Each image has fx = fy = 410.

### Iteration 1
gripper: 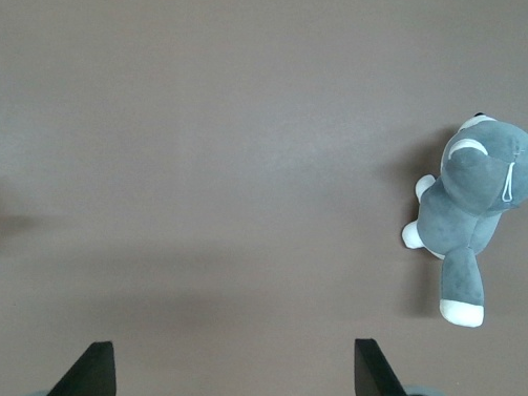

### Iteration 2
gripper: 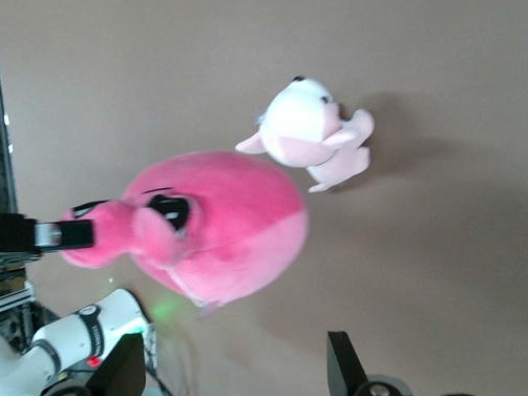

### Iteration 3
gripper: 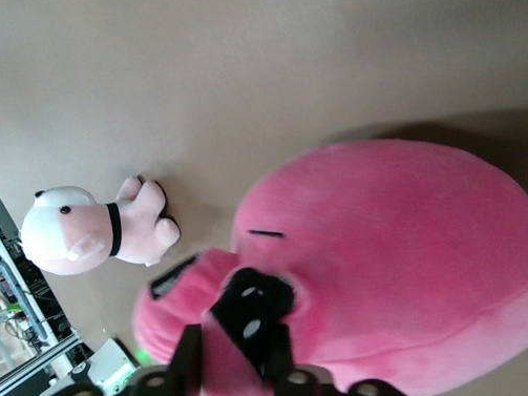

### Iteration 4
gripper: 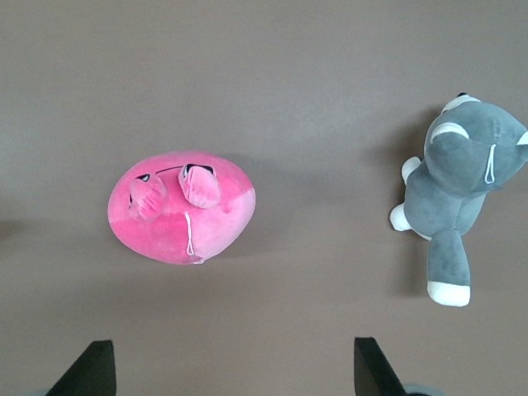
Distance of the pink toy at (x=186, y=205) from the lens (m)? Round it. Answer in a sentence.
It's about 0.45 m away.

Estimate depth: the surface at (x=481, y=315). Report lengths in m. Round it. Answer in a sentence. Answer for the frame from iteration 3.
I'd say 0.17 m.

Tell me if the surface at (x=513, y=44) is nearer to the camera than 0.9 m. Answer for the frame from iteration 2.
yes

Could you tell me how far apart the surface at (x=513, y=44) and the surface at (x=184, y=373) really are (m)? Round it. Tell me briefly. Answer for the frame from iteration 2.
Estimated: 0.97 m.

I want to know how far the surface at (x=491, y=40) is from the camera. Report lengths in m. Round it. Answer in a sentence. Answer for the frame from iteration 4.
It's roughly 0.61 m from the lens.

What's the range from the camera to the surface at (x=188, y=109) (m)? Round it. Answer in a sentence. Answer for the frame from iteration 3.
The depth is 0.43 m.

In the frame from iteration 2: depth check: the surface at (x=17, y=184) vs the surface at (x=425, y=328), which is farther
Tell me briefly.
the surface at (x=17, y=184)

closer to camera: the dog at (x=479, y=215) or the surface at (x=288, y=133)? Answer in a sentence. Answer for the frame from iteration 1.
The nearer one is the dog at (x=479, y=215).

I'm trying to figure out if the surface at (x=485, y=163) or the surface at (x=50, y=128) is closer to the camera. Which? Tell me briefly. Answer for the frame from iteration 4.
The surface at (x=485, y=163), by the look of it.

